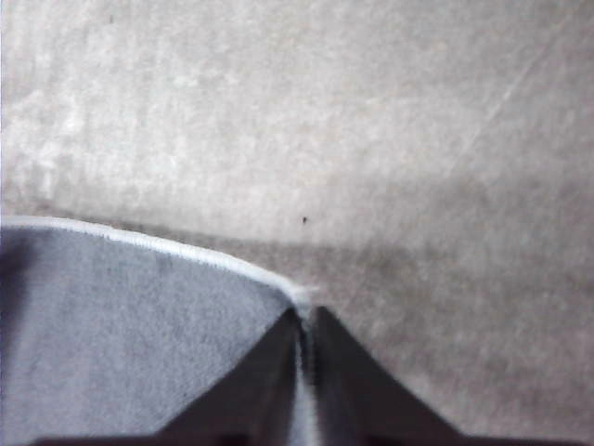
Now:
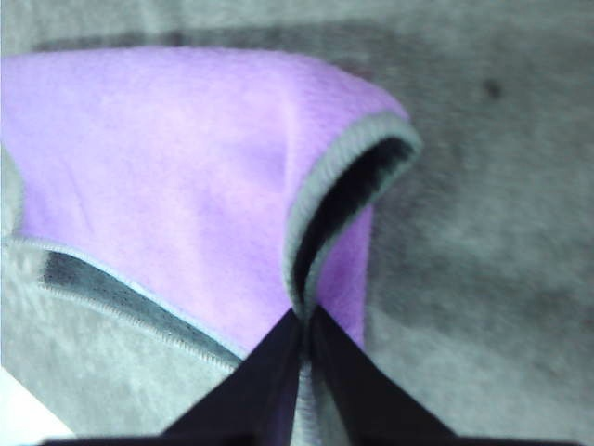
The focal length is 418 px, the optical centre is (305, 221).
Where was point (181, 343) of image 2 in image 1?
out of view
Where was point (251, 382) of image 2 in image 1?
on the gripper
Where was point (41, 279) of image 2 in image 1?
out of view
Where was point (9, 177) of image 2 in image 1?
out of view
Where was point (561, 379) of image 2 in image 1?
out of view
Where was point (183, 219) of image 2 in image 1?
out of view
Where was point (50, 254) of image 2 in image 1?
out of view
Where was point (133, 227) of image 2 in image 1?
out of view
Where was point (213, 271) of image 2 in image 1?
out of view
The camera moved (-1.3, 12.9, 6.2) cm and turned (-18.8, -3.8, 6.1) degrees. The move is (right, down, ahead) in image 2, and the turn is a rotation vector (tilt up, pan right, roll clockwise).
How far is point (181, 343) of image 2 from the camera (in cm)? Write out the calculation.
Match in image 1: out of view, so can't triangulate
Depth by eye ~ 18.4 cm
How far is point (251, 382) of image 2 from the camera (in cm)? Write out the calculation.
Match in image 1: it moves with the camera, so can't triangulate
Depth by eye ~ 8.2 cm
